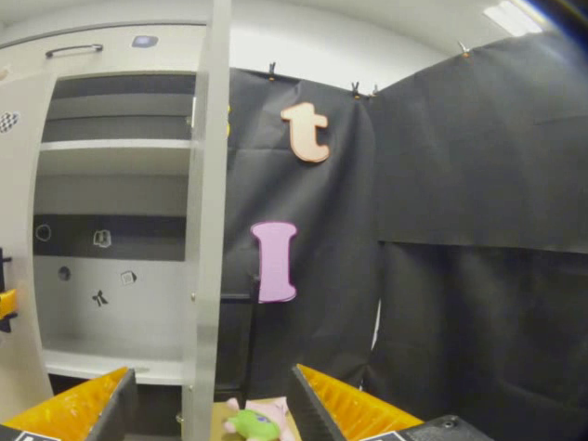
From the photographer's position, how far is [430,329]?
0.779m

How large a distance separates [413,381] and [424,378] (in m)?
0.047

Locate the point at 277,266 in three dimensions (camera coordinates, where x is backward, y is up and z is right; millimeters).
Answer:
(-803, -137, -43)

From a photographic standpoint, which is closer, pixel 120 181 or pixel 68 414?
pixel 68 414

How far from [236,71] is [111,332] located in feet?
2.795

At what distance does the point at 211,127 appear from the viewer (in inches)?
5.58

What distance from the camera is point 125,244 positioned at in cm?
53.3

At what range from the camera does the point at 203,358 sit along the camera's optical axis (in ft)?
0.469

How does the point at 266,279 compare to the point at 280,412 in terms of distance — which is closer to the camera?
the point at 280,412

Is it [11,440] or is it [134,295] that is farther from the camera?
[134,295]

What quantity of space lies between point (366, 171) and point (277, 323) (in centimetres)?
59.6

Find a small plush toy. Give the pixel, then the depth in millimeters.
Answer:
(257, 425), 469 millimeters

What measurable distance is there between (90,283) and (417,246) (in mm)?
860

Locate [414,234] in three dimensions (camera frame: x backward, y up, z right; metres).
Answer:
(-0.867, -0.028, 0.363)

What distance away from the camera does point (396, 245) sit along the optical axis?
937 mm

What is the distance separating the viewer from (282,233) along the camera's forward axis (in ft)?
2.679

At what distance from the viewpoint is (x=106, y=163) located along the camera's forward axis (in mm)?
412

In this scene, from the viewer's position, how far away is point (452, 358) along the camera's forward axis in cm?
68.6
